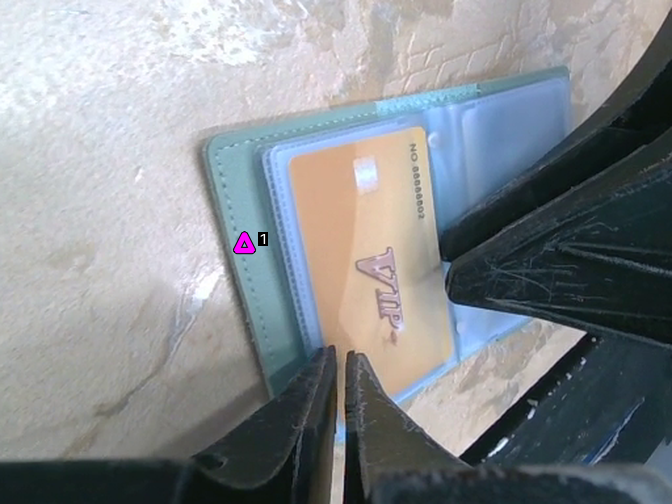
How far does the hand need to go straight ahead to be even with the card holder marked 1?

about 0.020 m

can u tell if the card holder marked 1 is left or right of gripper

left

